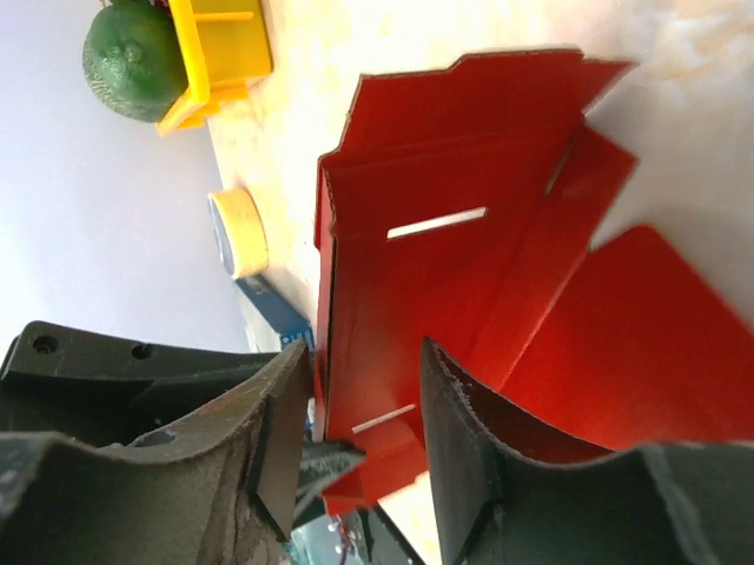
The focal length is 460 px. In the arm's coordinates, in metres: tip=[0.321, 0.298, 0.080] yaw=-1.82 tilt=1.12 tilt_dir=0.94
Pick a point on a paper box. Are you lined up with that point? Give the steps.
Paper box: at (471, 271)
Spot straight below the gripper: (383, 343)
Error right in the picture ~ 0.009 m
Error up in the picture ~ 0.025 m
Picture right, in the arm's axes = (cos(yaw), sin(yaw)) = (cos(-1.82), sin(-1.82)) = (-0.247, -0.969)
Picture up, in the arm's axes = (-sin(yaw), cos(yaw)) = (0.969, -0.247)
Move = error right * picture right + error up * picture up = 0.009 * (-0.247, -0.969) + 0.025 * (0.969, -0.247) = (0.022, -0.015) m
Goal = tip + move = (0.321, 0.298) + (0.022, -0.015) = (0.343, 0.283) m
Length of the move = sqrt(0.022**2 + (-0.015)**2) = 0.027 m
Lined up (within 0.02 m)? 0.027 >= 0.02, so no
